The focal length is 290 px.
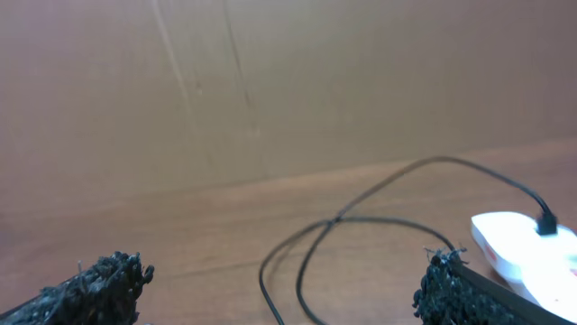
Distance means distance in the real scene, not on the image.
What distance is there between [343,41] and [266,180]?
0.330 metres

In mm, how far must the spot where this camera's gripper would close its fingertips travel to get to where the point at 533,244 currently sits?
281

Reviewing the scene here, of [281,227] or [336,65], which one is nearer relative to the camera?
[281,227]

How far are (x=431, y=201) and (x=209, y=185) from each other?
480mm

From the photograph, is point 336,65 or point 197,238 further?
point 336,65

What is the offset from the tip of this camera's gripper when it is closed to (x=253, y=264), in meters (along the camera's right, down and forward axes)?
(-0.045, 0.110, 0.314)

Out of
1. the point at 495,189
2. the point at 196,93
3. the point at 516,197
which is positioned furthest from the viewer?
the point at 196,93

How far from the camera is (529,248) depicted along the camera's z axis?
0.260 meters

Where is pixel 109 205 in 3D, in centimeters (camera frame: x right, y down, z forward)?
(-45.4, 11.4, 74.8)

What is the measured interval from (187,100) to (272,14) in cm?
25.1

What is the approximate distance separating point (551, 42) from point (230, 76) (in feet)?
1.888

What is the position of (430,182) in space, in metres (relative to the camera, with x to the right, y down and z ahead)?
(0.249, 0.038, 0.501)

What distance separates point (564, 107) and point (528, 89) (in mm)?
74

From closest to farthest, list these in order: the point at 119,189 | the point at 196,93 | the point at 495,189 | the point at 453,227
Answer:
the point at 453,227, the point at 495,189, the point at 196,93, the point at 119,189

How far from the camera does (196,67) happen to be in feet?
1.978

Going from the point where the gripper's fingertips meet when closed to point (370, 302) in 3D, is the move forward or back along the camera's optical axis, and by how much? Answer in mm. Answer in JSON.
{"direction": "forward", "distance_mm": 215}

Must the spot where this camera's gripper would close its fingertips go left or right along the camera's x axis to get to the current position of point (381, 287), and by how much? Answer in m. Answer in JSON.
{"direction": "right", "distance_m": 0.107}

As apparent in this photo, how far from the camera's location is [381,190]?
20.30 inches

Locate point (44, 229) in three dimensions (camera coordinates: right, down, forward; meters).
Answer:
(-0.579, 0.165, 0.696)

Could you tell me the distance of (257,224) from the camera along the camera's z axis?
0.504 m

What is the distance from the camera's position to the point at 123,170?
28.49 inches

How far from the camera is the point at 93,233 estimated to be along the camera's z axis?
2.027 ft

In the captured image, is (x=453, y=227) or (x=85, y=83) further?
(x=85, y=83)

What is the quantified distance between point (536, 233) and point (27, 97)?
970 mm

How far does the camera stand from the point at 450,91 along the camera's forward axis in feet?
1.793

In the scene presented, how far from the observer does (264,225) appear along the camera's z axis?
1.627 feet

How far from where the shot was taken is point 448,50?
20.52 inches
